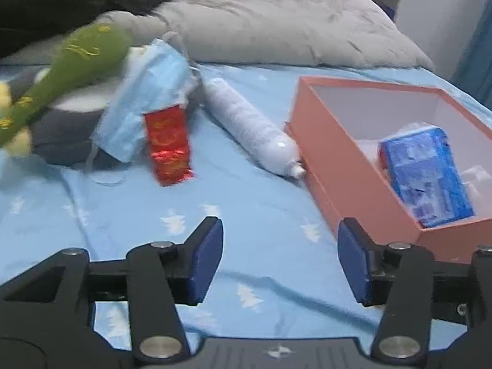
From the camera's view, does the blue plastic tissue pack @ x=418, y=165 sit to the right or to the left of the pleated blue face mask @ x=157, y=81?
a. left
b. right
b

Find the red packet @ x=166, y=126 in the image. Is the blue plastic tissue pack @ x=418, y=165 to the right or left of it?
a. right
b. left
a

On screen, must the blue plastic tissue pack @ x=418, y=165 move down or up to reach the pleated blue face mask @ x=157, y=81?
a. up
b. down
a

